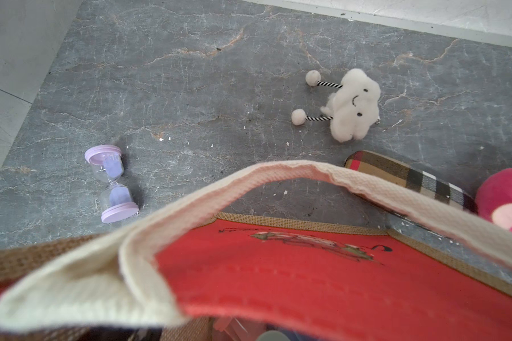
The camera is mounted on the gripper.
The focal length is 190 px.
gap fingertips the canvas bag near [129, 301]: 5.9 centimetres
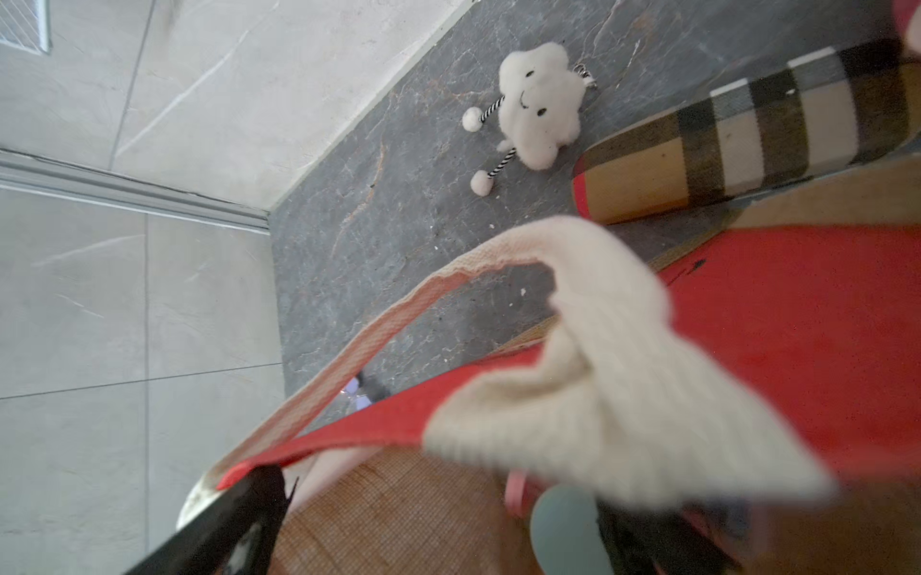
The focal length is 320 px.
gap fingertips the plush doll near [542, 88]: 25.7 centimetres
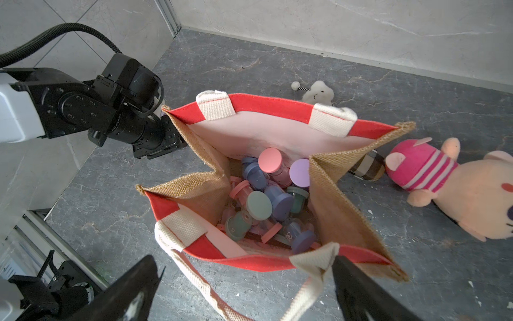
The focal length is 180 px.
gap fingertips the plush doll near [423, 165]: 35.3 centimetres
